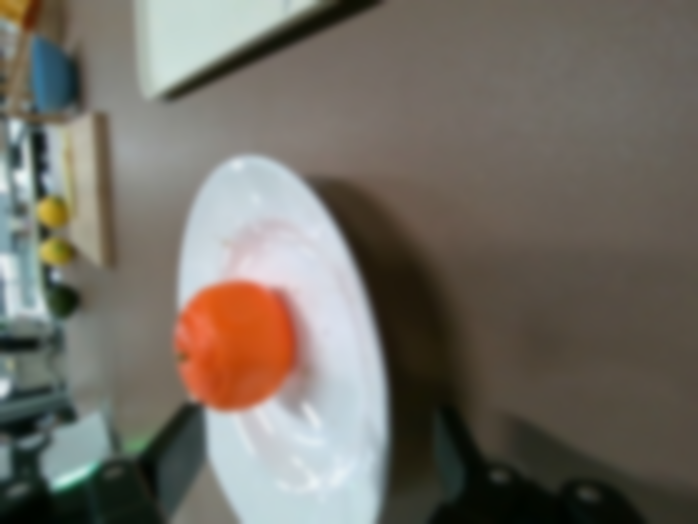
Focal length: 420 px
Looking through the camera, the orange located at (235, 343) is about 0.22 m away.
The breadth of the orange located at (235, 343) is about 0.07 m.
